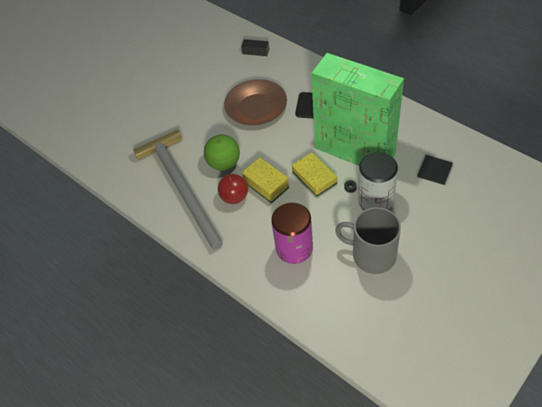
| depth diff the hammer at (180, 182) - the can at (293, 233) | 0.6 feet |
| the surface at (82, 44) depth value | 5.5 feet |
| farther item, the surface at (502, 400) vs the surface at (263, 186) | the surface at (263, 186) |
| the box at (355, 109) observed depth | 4.0 feet |
| the mug at (374, 233) z-depth | 4.1 feet |
| the surface at (393, 140) range from camera | 4.3 feet |
